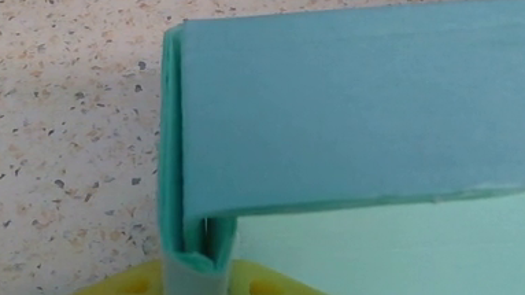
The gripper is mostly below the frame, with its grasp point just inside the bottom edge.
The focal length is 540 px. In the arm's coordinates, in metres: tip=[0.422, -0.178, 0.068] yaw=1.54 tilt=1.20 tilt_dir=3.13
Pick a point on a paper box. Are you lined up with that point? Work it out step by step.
Paper box: at (400, 113)
Spot straight below the gripper: (200, 292)
Error right in the image ≈ 0.024 m
Error up in the image ≈ 0.001 m
Image right, in the arm's axes = (cos(yaw), sin(yaw)) = (cos(1.54), sin(1.54)) = (0.031, 1.000)
Image up, in the arm's axes = (-sin(yaw), cos(yaw)) = (-1.000, 0.031)
Move = error right * image right + error up * image up = 0.024 * (0.031, 1.000) + 0.001 * (-1.000, 0.031) = (0.000, 0.024) m
New position = tip + move = (0.422, -0.178) + (0.000, 0.024) = (0.422, -0.154) m
Distance to move = sqrt(0.000^2 + 0.024^2) = 0.024 m
Lined up (within 0.02 m)? 0.024 >= 0.02, so no
